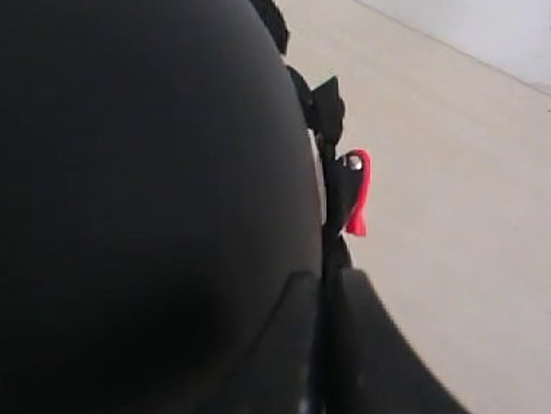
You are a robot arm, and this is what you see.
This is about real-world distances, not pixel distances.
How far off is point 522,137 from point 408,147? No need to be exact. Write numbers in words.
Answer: Nine centimetres
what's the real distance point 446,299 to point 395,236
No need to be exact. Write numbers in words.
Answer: Six centimetres
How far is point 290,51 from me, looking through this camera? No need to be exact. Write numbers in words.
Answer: Sixty-three centimetres
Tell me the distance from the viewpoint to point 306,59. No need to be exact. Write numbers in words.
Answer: Sixty-three centimetres
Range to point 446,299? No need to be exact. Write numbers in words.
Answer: Fifty centimetres
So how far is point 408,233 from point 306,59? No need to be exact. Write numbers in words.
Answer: Nineteen centimetres
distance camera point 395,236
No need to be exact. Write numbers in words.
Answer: Fifty-three centimetres
